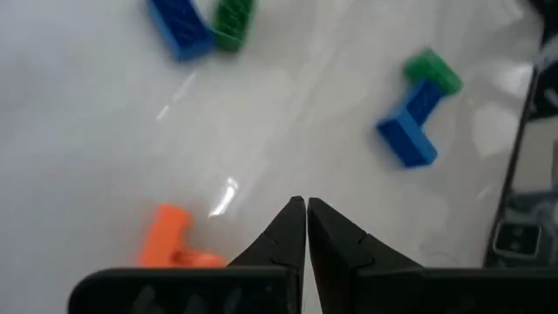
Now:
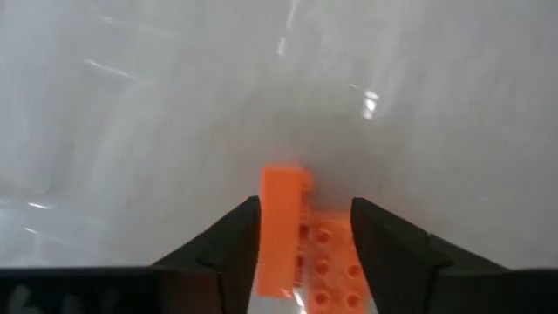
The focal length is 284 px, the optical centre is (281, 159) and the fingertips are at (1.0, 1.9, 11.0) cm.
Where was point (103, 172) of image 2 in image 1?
out of view
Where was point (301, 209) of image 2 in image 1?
[178, 238]
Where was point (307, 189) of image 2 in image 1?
[186, 226]
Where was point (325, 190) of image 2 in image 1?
[194, 234]
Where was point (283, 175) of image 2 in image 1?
[173, 213]
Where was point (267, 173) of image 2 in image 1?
[162, 210]
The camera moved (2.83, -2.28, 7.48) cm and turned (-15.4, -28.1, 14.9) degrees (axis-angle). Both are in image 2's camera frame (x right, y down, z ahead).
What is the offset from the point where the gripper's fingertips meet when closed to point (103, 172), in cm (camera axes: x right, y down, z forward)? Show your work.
Match in image 1: out of view, so can't triangulate
Depth by eye ≈ 17.2 cm
Right of the camera = (x − centre x) × depth / focal length = (103 − 281) × 17.2 / 284 = -10.8 cm
Down from the camera = (y − centre y) × depth / focal length = (172 − 159) × 17.2 / 284 = 0.8 cm
From the fingertips = (right, down, depth) − fingertips = (-10.8, 0.8, 17.2) − (1.0, 1.9, 11.0) = (-11.8, -1.1, 6.2) cm
Between the fingers? no
